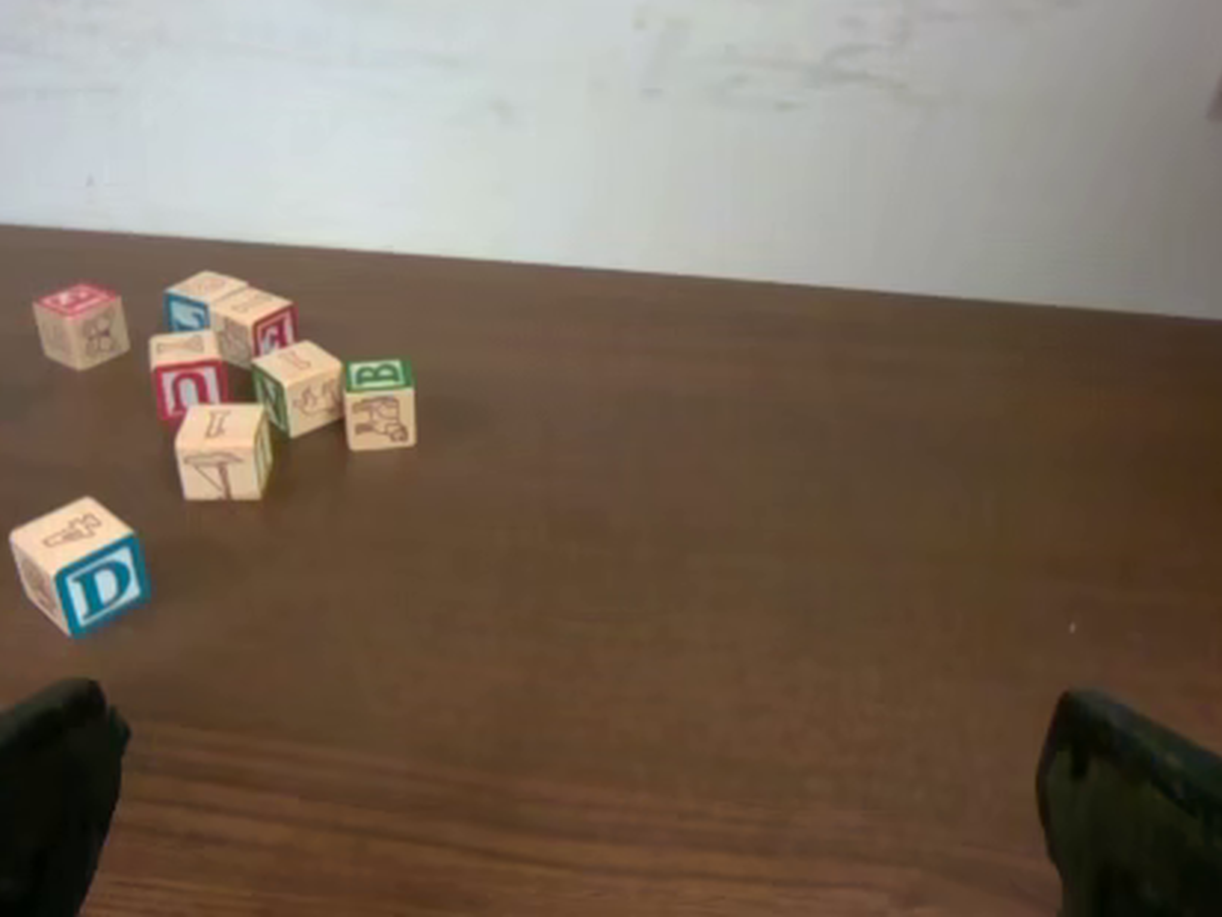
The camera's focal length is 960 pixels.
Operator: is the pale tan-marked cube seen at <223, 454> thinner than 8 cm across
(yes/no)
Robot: Yes.
